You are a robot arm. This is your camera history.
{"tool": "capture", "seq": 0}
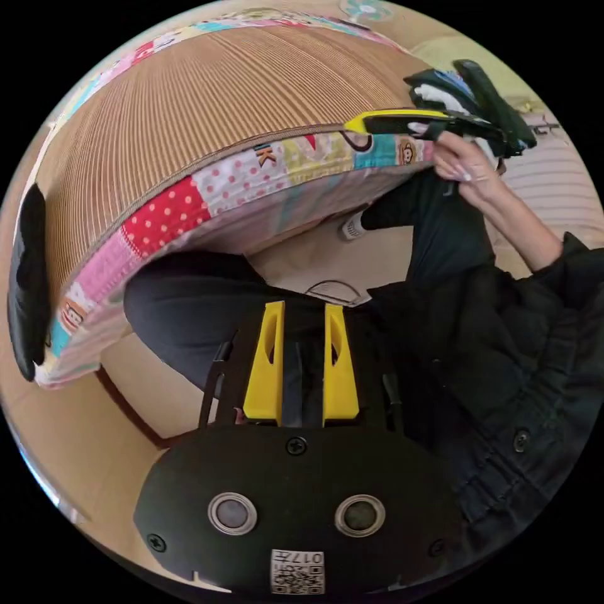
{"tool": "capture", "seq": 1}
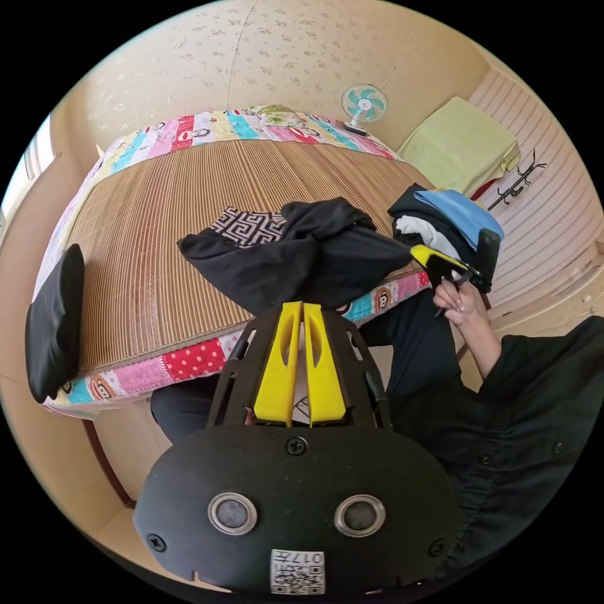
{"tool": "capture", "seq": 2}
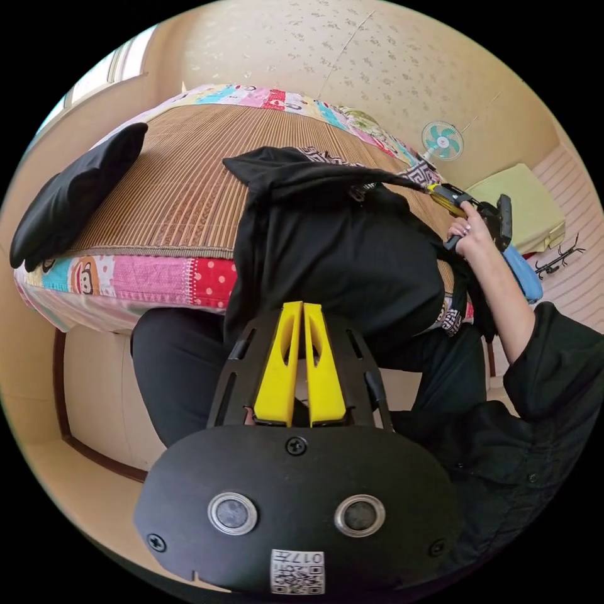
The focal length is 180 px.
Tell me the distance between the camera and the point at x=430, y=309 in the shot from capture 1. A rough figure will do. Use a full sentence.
Seen from the camera, the point at x=430, y=309 in the shot from capture 1 lies at a depth of 0.47 metres.
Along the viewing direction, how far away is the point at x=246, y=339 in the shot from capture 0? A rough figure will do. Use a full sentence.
The distance from the camera to the point at x=246, y=339 in the shot from capture 0 is 0.09 metres.
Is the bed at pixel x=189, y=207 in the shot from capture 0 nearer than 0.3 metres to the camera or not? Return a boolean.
True
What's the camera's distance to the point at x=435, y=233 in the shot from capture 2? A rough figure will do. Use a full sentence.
The depth at the point at x=435, y=233 in the shot from capture 2 is 0.38 metres.
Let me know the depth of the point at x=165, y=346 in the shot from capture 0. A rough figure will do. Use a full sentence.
The distance between the lens and the point at x=165, y=346 in the shot from capture 0 is 0.19 metres.
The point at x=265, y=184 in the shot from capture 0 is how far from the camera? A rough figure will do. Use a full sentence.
The point at x=265, y=184 in the shot from capture 0 lies at roughly 0.20 metres from the camera.
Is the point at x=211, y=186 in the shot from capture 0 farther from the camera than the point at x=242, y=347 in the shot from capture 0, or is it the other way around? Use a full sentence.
In terms of distance to the camera, between the point at x=211, y=186 in the shot from capture 0 and the point at x=242, y=347 in the shot from capture 0 the larger belongs to the point at x=211, y=186 in the shot from capture 0.
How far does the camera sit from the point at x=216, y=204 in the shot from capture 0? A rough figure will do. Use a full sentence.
The distance between the camera and the point at x=216, y=204 in the shot from capture 0 comes out to 0.18 metres.
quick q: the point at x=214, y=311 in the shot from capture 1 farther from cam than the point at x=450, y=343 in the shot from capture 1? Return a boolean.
False
